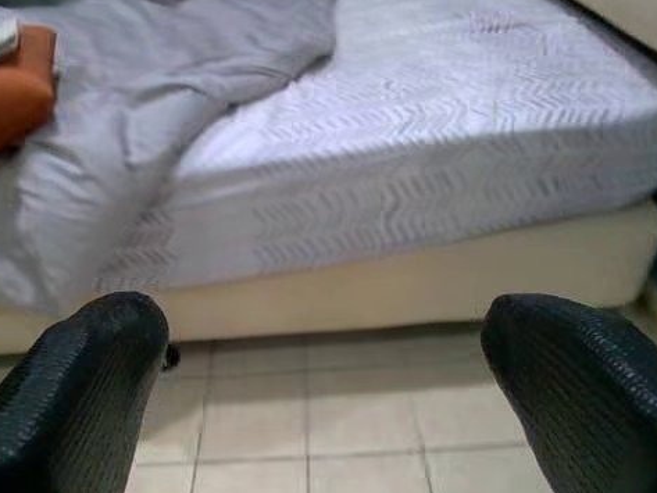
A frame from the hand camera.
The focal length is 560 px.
distance from camera to the spot at (320, 163), in mm?
809 millimeters

So how far is the spot at (115, 193) from the spot at (103, 111), in mm?
146 millimeters

Range to the spot at (521, 135), in mm?
802 millimeters

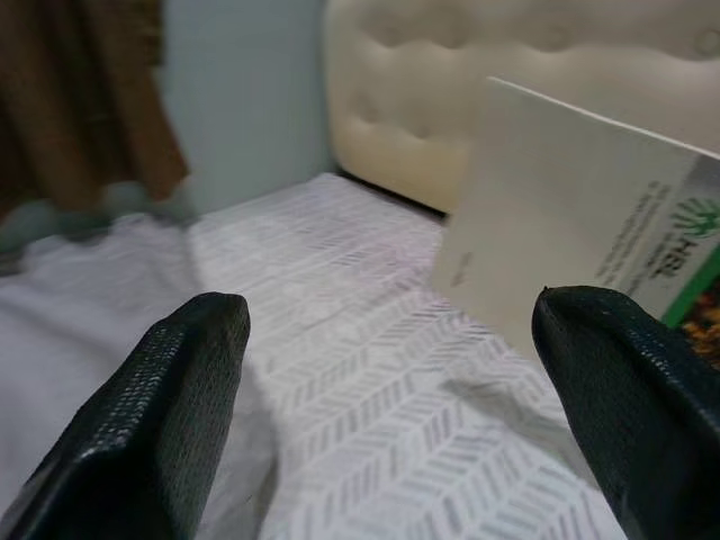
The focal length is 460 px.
distance from camera to the spot at (624, 195), in mm?
276 millimeters

So how far is the spot at (478, 498) from the spot at (270, 448), in mm?
196 millimeters

Range to the spot at (164, 415), in mm?
61 millimeters

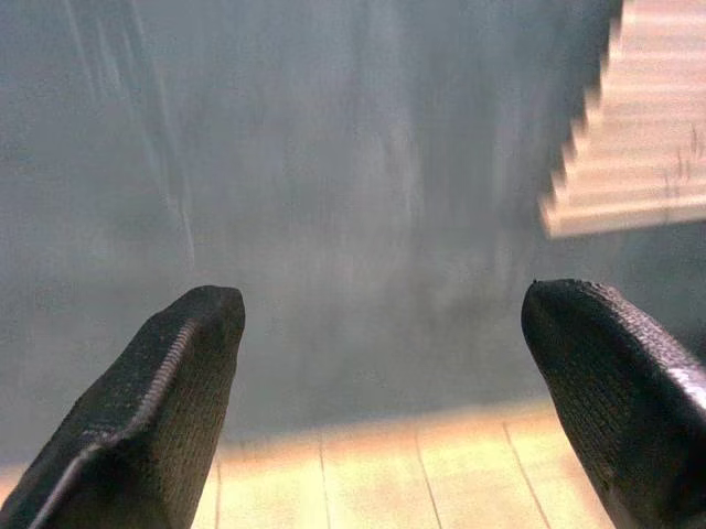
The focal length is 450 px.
distance from camera to the spot at (322, 371), in mm?
695 millimeters

So how far is the spot at (214, 323) from the spot at (153, 108), in mm?
369 millimeters

Range to the spot at (153, 108), in mm?
386 millimeters

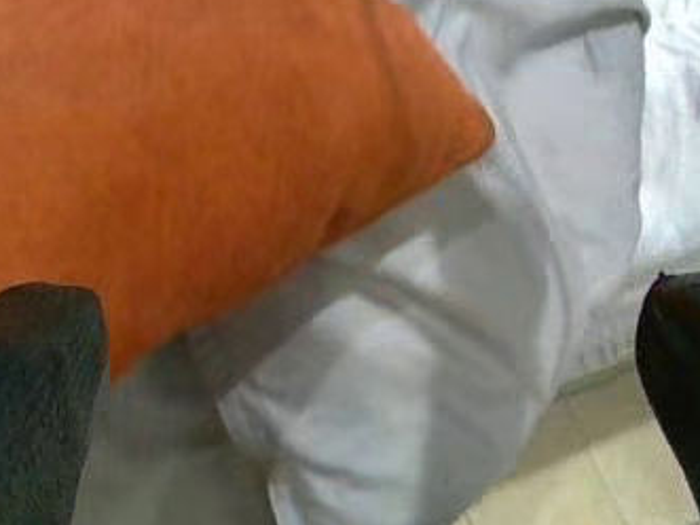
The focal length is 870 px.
distance from camera to the spot at (339, 297), in mm?
309 millimeters

So how far is the spot at (343, 447) from the spot at (631, 121), in mm?
216 millimeters

Range to the spot at (343, 447), in mm?
318 millimeters

